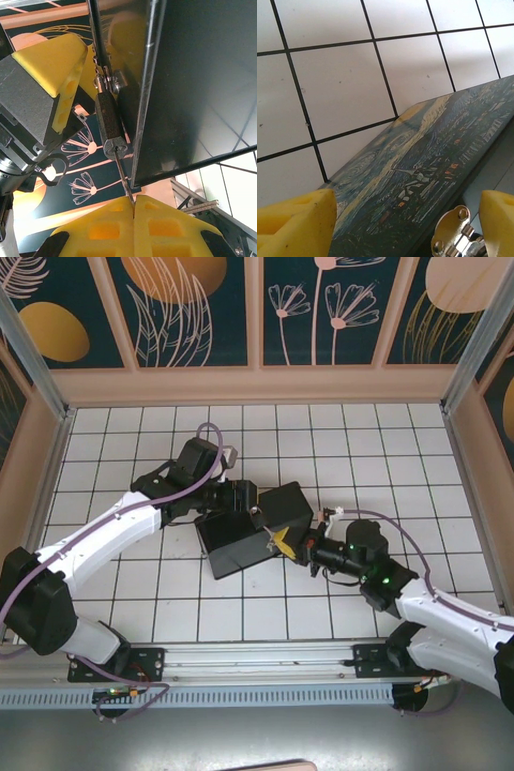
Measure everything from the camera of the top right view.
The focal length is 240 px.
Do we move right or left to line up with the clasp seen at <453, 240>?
right
